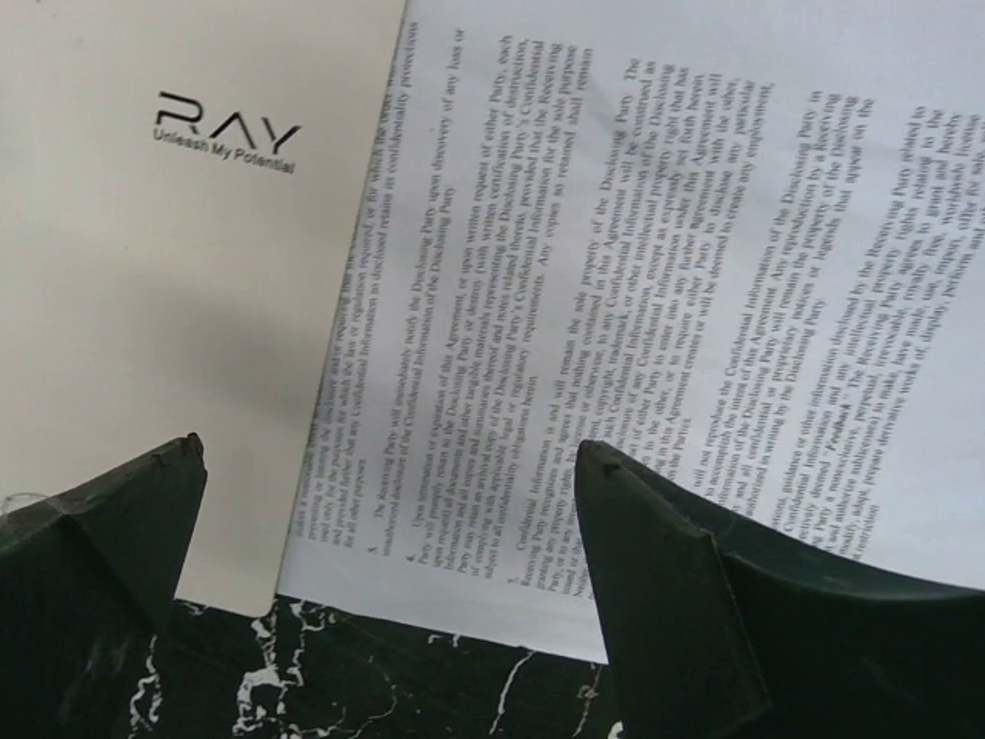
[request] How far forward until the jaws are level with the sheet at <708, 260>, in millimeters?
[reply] Roughly 61 millimeters.
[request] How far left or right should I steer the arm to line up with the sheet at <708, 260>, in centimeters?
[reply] Right by 9.0 centimeters.
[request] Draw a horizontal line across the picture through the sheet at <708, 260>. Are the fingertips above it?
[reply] No.
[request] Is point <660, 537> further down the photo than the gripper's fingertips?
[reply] Yes.
